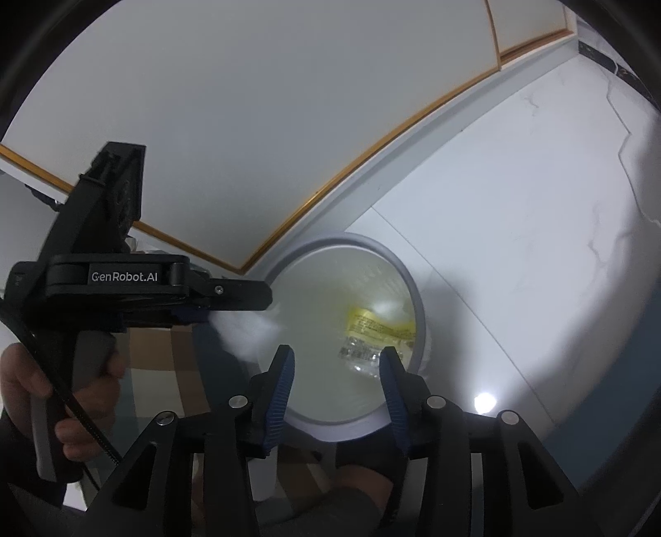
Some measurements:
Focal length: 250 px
(1) Report the point-to-point distance between the spot at (465, 458) and the spot at (495, 425). In inches, please.
Solution: Around 0.9in.
(2) What distance is the spot at (465, 458) from the camera at, in inches?
Solution: Around 2.1in.
(3) What's the camera's distance to the spot at (495, 425), in inches?
Solution: Around 2.6in.
(4) The spot at (557, 291) is it farther from camera than the spot at (239, 105)? Reply YES or NO.
Solution: YES.
(5) Camera-to-spot at (285, 192) range, in inches?
Solution: Around 15.7in.
(6) What's the spatial distance between the spot at (546, 272) and the spot at (557, 291), in inches?
Solution: Around 1.5in.
(7) Tell me the distance from the viewpoint to the spot at (368, 160). In inches, please.
Solution: Around 16.5in.
